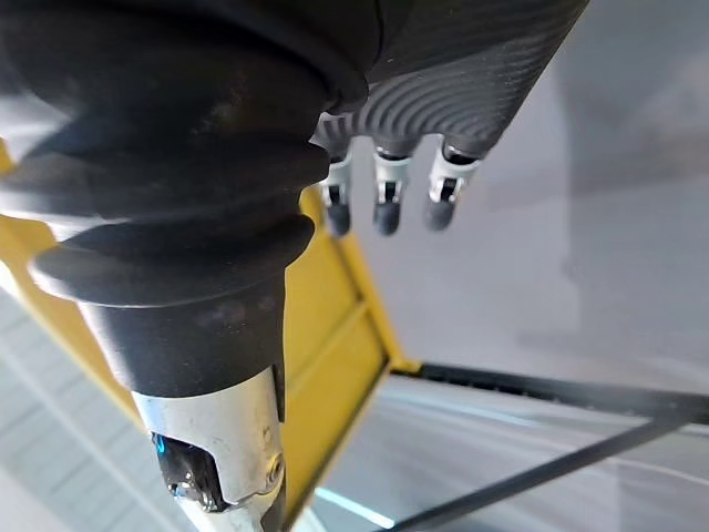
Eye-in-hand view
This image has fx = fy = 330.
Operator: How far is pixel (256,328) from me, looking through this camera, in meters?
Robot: 0.067 m
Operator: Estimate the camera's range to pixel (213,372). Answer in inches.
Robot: 2.6 in
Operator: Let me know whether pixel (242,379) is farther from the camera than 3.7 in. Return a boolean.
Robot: False
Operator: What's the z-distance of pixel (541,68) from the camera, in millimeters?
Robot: 77 mm
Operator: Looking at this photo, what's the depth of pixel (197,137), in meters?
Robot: 0.046 m
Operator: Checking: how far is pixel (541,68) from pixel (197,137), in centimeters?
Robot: 7.8 cm
